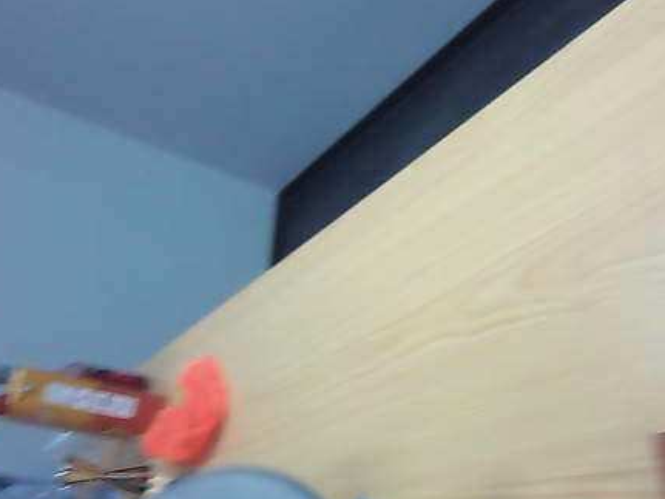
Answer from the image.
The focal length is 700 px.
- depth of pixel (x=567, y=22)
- 1.78 meters
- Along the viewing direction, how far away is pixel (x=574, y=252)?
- 0.50 meters
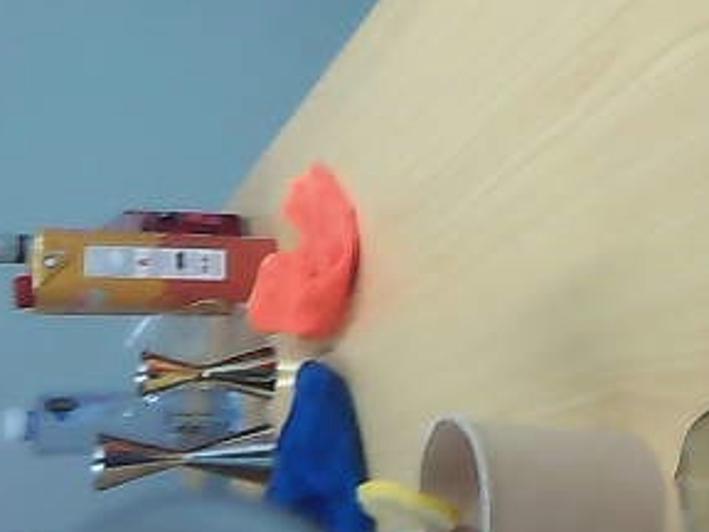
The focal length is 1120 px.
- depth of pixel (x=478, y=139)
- 0.70 meters
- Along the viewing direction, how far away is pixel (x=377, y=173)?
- 0.87 meters
